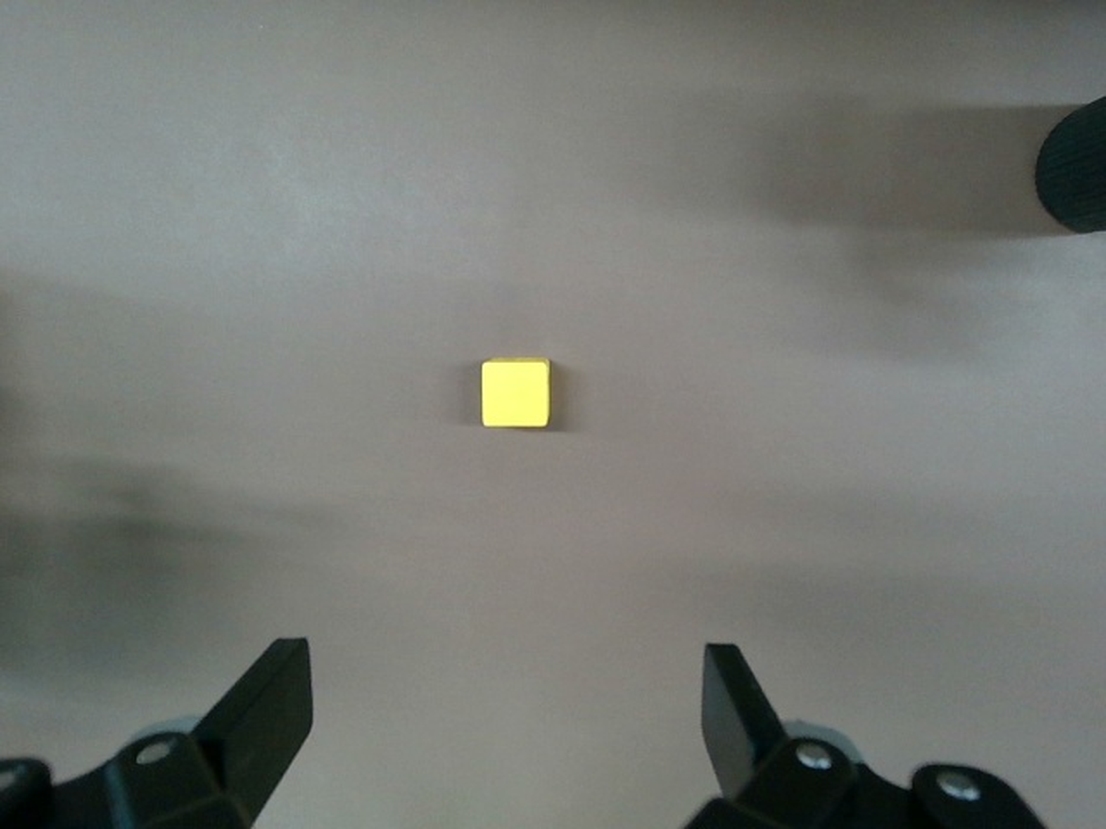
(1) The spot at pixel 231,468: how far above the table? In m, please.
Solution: 0.000 meters.
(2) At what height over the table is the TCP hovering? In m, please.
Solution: 0.396 meters.
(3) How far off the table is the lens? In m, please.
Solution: 0.549 meters.
